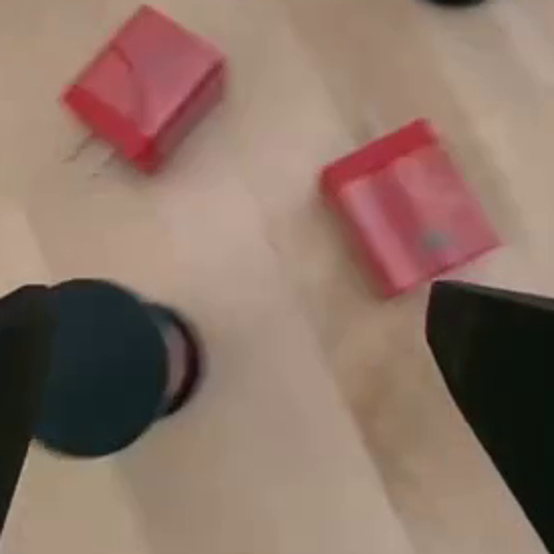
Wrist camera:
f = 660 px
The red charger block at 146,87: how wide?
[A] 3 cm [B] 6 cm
B
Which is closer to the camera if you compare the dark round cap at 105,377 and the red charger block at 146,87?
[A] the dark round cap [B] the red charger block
A
